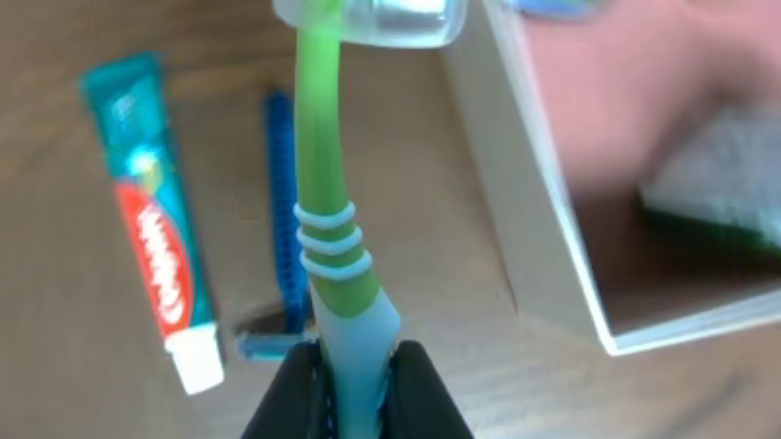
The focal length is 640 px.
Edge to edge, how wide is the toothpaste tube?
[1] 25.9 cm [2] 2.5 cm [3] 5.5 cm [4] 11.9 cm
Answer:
[2]
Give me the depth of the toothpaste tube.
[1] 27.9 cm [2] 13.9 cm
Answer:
[1]
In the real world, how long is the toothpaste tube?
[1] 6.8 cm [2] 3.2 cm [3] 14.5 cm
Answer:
[3]
